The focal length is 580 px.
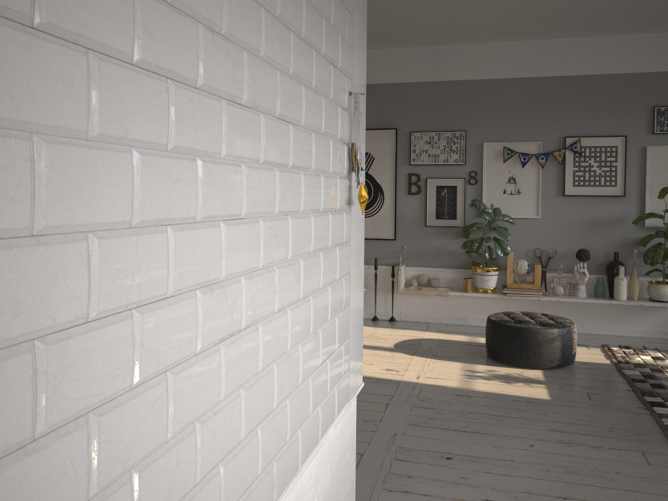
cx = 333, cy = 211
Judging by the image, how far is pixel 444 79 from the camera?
622 centimetres

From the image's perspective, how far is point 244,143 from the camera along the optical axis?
1.21 metres

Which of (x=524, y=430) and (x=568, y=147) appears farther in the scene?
(x=568, y=147)

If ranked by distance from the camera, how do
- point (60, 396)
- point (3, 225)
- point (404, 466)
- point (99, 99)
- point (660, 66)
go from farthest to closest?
point (660, 66), point (404, 466), point (99, 99), point (60, 396), point (3, 225)

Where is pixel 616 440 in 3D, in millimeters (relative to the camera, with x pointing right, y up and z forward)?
(1604, -1298, 3273)

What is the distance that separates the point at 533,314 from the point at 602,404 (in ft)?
4.31

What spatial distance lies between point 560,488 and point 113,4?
9.34ft

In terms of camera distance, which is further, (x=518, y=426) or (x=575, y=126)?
(x=575, y=126)

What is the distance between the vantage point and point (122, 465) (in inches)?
32.7

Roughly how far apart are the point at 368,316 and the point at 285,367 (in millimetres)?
5091

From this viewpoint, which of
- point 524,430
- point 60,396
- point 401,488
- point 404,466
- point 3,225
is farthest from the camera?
point 524,430

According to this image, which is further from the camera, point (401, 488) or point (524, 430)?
point (524, 430)

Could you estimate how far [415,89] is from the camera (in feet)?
20.7

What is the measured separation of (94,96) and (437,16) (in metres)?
4.90

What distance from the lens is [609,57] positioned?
579cm

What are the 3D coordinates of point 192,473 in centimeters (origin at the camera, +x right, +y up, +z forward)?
(-25, -47, 103)

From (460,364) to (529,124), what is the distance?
270 cm

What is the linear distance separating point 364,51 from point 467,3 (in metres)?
2.95

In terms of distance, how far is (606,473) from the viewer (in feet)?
9.44

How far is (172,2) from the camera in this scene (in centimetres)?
95

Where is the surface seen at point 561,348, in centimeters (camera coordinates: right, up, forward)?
(180, -109, 458)

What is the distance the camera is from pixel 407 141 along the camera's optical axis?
634 centimetres

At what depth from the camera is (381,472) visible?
285cm
